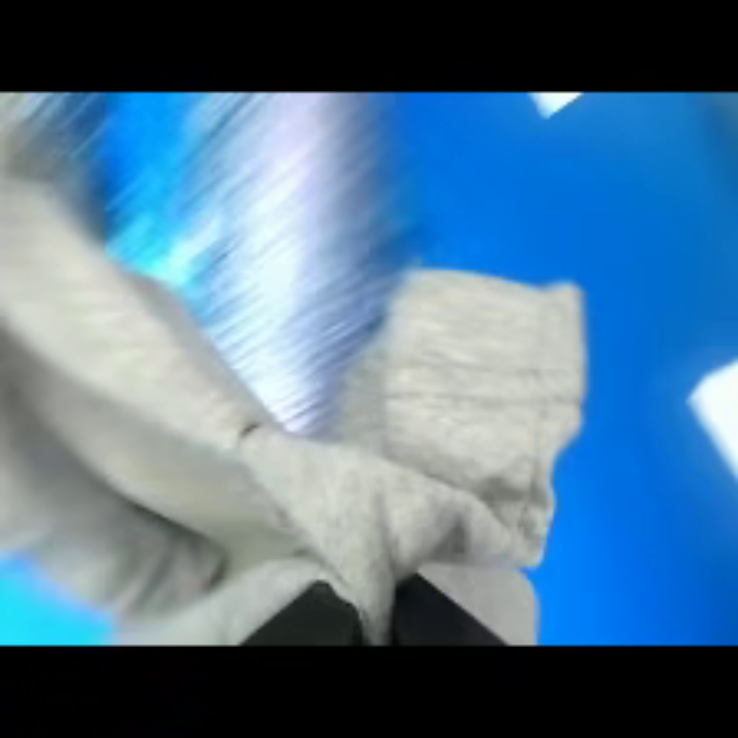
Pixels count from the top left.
**So how far away from us is the surface at [288, 627] in this picture in millimeters?**
120

**What's the z-distance of the surface at [311, 621] from the camera in millimeters?**
123

**How far is it from the surface at [466, 621] over to the surface at [311, 621] in millimeters?**
25

**Depth estimate for the surface at [433, 601], please. Use millimeters.**
133

**What is the distance between the camera and the surface at [466, 621] in millimeters?**
124

**distance the surface at [433, 601] and the surface at [288, 627]
Use millimeters.**
28

